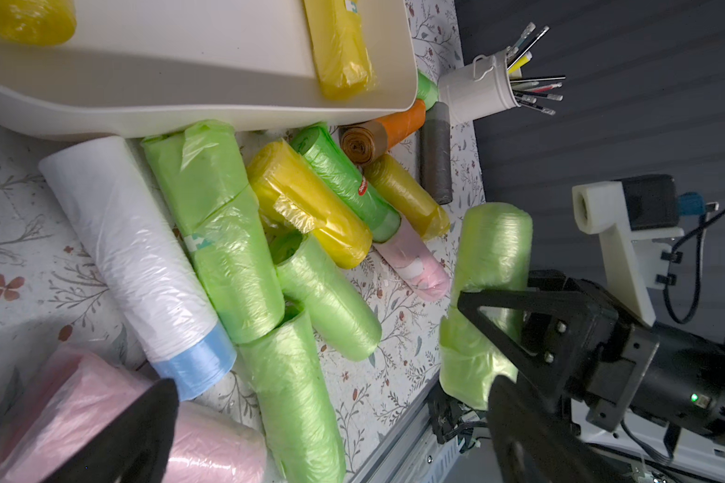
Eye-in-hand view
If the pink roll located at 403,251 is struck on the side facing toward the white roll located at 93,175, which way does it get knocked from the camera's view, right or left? Right
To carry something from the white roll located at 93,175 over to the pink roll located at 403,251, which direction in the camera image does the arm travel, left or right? Right
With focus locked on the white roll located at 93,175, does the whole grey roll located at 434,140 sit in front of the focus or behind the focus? Behind the focus
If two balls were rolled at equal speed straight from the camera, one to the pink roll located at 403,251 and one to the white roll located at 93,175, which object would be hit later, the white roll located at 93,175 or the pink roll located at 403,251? The pink roll
